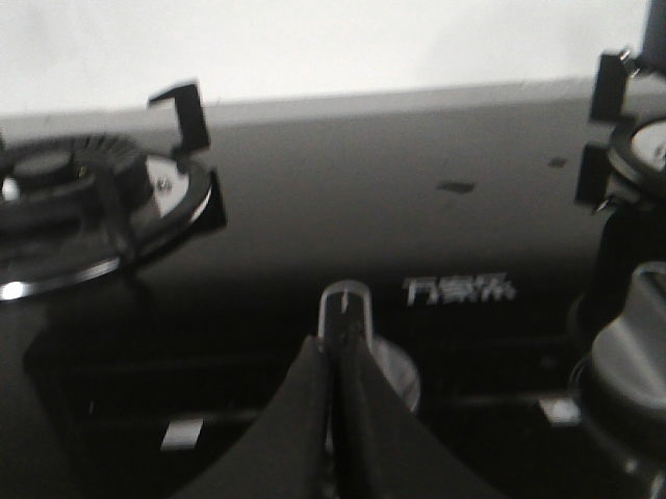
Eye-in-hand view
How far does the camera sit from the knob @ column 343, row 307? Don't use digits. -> sixteen centimetres
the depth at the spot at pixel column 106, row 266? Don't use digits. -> twenty-six centimetres
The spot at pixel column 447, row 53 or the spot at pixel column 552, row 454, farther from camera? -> the spot at pixel column 447, row 53
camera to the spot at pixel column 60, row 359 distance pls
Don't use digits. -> twenty-one centimetres
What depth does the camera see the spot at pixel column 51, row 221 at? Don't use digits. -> twenty-seven centimetres
